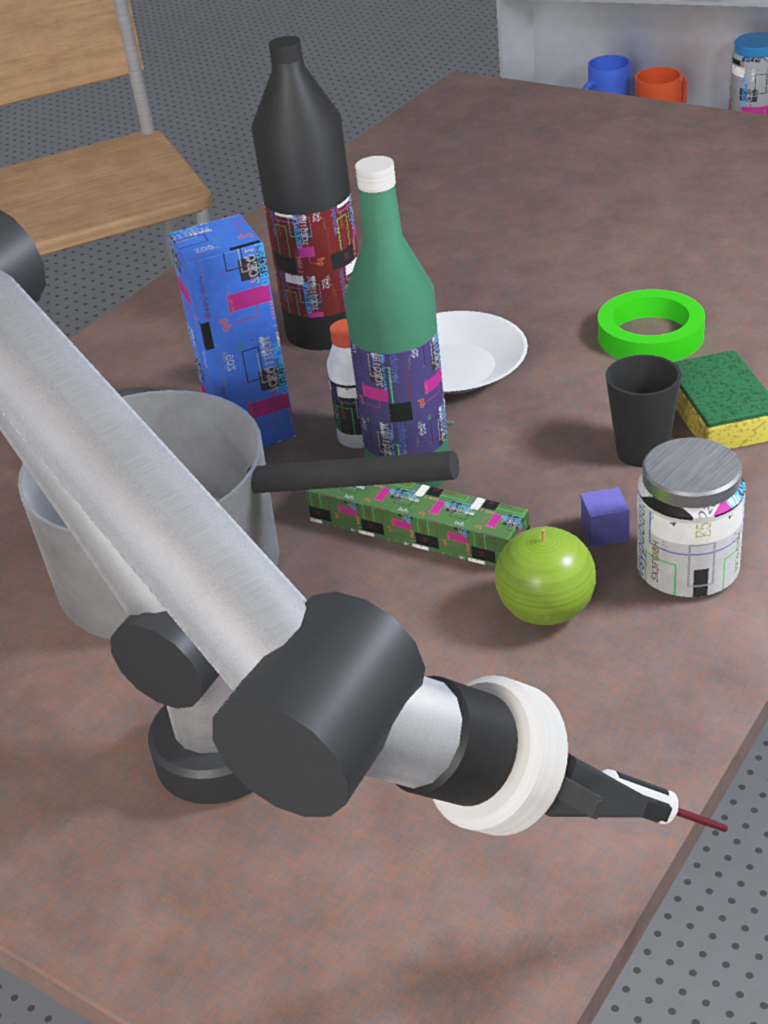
Is the sponge at (723, 400) more than 0.9 meters from where the picture was taken? Yes or no? yes
Find the difference in distance from the camera, the surface at (630, 1005) versus the box at (422, 518). 0.65 meters more distance.
For the surface at (209, 39) and the surface at (285, 334), how much farther from the camera is the first? by 3.40 meters
